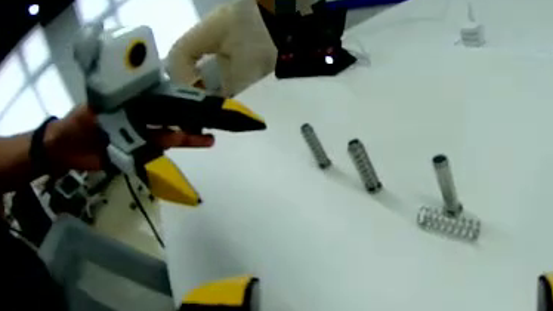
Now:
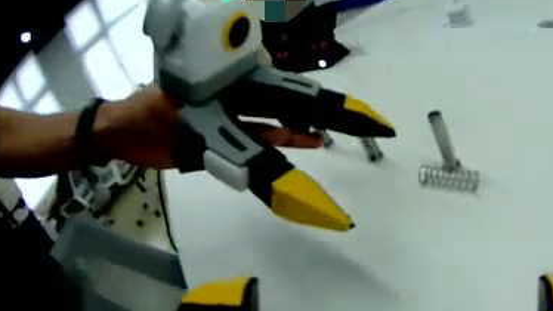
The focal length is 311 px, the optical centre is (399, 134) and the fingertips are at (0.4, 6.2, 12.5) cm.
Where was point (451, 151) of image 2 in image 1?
[453, 196]
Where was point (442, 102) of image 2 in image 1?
[448, 134]
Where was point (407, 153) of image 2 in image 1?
[407, 186]
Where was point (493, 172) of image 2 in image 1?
[494, 220]
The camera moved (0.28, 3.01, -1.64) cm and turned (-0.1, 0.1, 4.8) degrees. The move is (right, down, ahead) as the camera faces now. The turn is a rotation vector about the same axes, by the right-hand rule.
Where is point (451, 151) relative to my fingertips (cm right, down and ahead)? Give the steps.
Match in image 1: (453, 196)
Lens distortion: small
With the camera's turn undone = (453, 196) rotated by (0.1, -0.1, -4.8) degrees = (457, 191)
Parallax in y = 191 − 151 = 40 px
Pixels from centre = 191 − 134 = 57 px
Depth = (focal length × move down − pixels from centre × move ahead) ÷ parallax = (311 × 3.01 − 57 × (-1.64)) ÷ 40 = (936.11 − (-93.48)) ÷ 40 = 1029.59 ÷ 40 = 25.7 cm
Right of the camera = (x − centre x) × depth ÷ focal length = (451 − 399) × 25.7 ÷ 311 = 4.3 cm
Down from the camera = (y − centre y) × depth ÷ focal length = (151 − 134) × 25.7 ÷ 311 = 1.4 cm
Offset = (right, down, depth) − fingertips = (4.3, 1.4, 25.7) − (0.4, 6.2, 12.5) = (3.9, -4.8, 13.2) cm
Between the fingers? no
